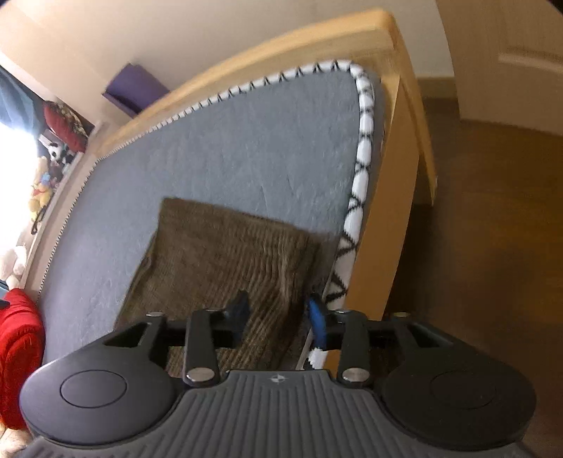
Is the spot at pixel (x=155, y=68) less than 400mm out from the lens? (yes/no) no
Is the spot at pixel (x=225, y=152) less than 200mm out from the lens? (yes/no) no
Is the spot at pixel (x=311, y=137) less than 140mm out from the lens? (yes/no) no
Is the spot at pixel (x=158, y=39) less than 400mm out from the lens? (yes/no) no
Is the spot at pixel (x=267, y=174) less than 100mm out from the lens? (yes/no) no
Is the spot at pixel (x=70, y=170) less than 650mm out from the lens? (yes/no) no
